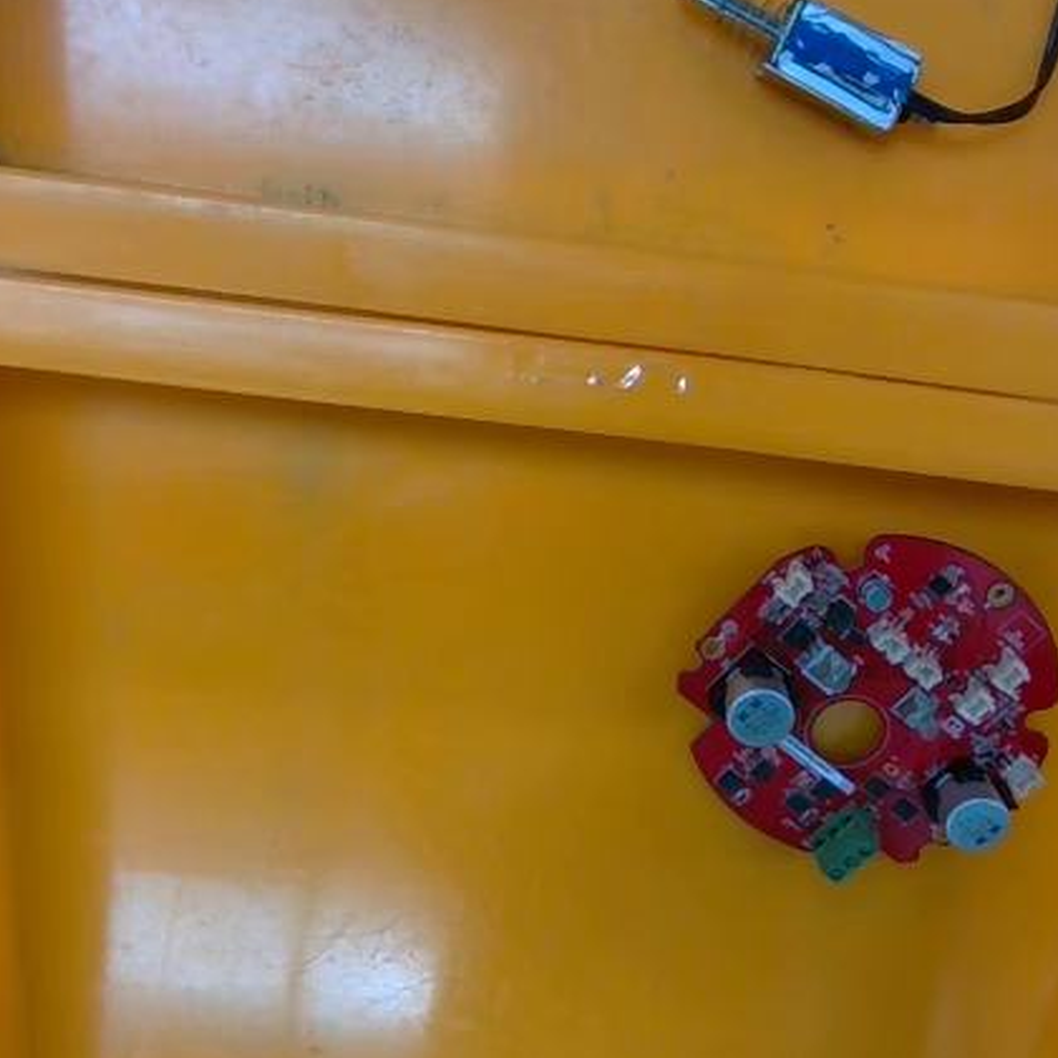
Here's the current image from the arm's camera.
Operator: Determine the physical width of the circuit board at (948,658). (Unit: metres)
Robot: The true width of the circuit board at (948,658) is 0.092 m.
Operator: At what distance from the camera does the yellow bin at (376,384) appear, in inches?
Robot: From where the picture was taken, the yellow bin at (376,384) is about 6.7 in away.
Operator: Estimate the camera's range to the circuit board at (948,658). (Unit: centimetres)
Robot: The camera is separated from the circuit board at (948,658) by 24.1 cm.
